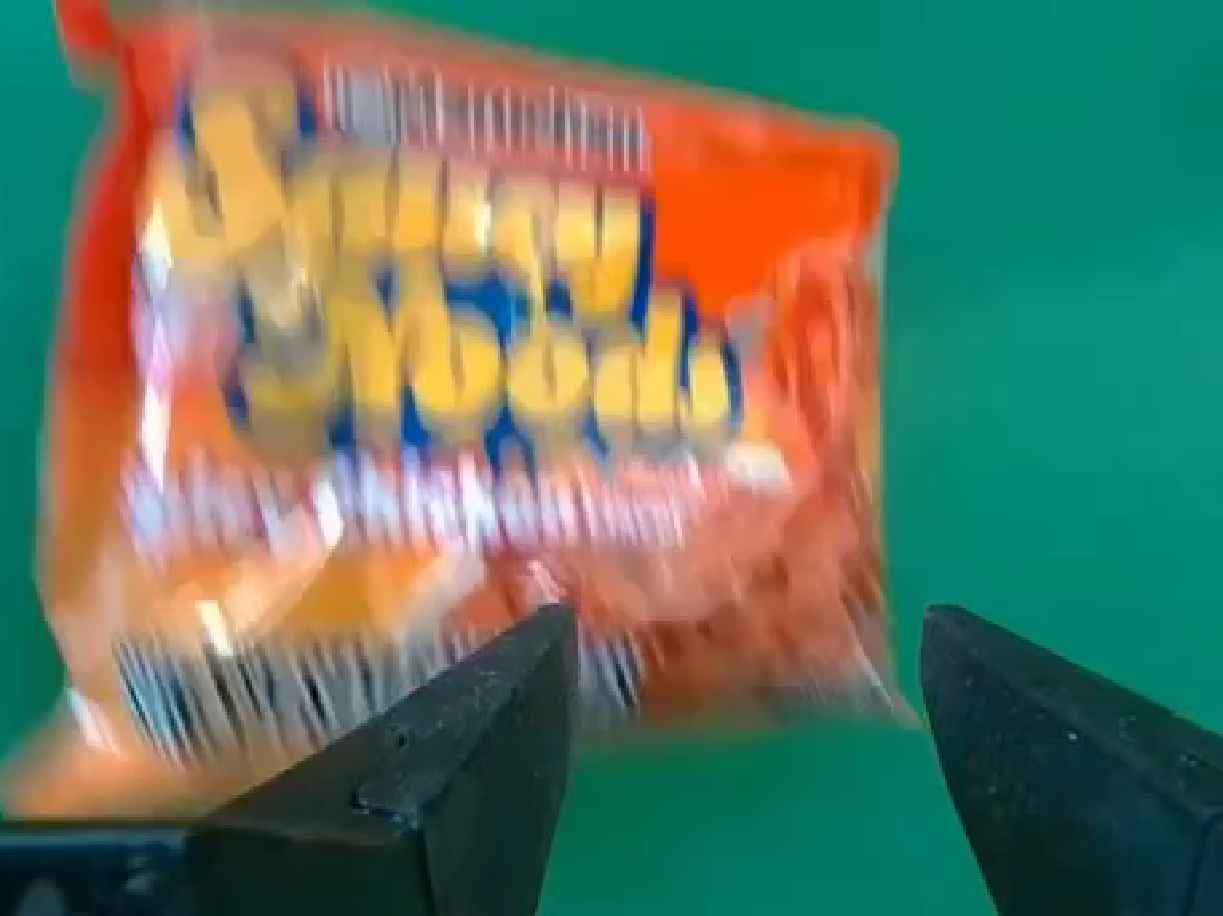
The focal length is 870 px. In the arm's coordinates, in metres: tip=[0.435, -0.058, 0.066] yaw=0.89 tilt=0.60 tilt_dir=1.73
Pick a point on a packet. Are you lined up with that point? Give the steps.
Packet: at (480, 403)
Going straight down, the gripper lands at: (645, 623)
Error right in the picture: about -0.027 m
Error up in the picture: about 0.035 m
Picture right, in the arm's axes = (cos(yaw), sin(yaw)) = (cos(0.89), sin(0.89)) = (0.629, 0.777)
Picture up, in the arm's axes = (-sin(yaw), cos(yaw)) = (-0.777, 0.629)
Move = error right * picture right + error up * picture up = -0.027 * (0.629, 0.777) + 0.035 * (-0.777, 0.629) = (-0.044, 0.001) m
Goal = tip + move = (0.435, -0.058) + (-0.044, 0.001) = (0.391, -0.057) m
Distance to move = sqrt((-0.044)^2 + 0.001^2) = 0.044 m
Lined up (within 0.02 m)? 0.044 >= 0.02, so no
